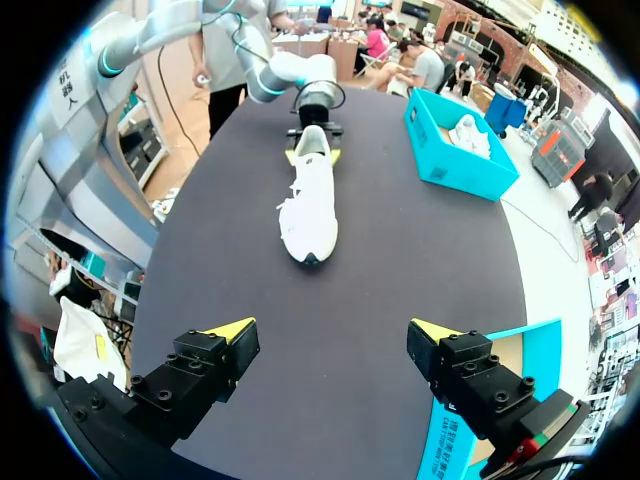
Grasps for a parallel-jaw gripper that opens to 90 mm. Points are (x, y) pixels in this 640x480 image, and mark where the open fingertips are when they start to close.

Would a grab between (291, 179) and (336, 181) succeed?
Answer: Yes

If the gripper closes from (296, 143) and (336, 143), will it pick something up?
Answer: No

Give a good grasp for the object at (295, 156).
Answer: [[290, 180], [335, 177]]

